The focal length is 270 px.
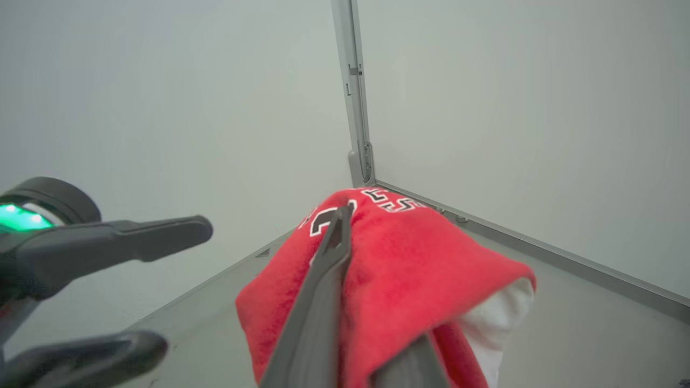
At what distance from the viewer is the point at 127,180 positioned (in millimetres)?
538

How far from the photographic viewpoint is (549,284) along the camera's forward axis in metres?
0.652

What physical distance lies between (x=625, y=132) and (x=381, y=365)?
0.678 metres

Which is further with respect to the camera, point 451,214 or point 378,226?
point 451,214

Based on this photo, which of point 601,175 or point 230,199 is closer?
point 601,175

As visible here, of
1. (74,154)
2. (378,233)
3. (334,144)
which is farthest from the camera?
(334,144)

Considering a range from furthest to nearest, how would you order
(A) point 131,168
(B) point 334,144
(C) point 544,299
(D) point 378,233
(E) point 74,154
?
(B) point 334,144 → (C) point 544,299 → (A) point 131,168 → (E) point 74,154 → (D) point 378,233

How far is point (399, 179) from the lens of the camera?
0.971 metres

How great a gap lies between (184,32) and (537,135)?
0.779 metres

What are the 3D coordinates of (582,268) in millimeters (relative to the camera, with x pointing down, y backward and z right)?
(190, -643, 599)

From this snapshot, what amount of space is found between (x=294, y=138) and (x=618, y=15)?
27.86 inches

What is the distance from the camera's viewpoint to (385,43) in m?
0.768

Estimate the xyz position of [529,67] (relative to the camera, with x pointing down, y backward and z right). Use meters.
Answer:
(-0.263, -0.541, 0.387)

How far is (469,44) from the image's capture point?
608 mm

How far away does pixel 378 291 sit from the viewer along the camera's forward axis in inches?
2.74

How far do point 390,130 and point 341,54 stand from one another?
0.287 m

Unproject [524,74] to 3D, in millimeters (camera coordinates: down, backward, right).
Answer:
(-252, -552, 383)

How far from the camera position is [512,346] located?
1.776ft

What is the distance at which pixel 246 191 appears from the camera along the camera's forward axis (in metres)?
0.715

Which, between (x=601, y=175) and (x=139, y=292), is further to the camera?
(x=139, y=292)

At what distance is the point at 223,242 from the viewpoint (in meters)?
0.722

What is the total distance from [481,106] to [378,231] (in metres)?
0.685

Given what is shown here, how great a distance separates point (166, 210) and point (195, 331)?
0.338 meters
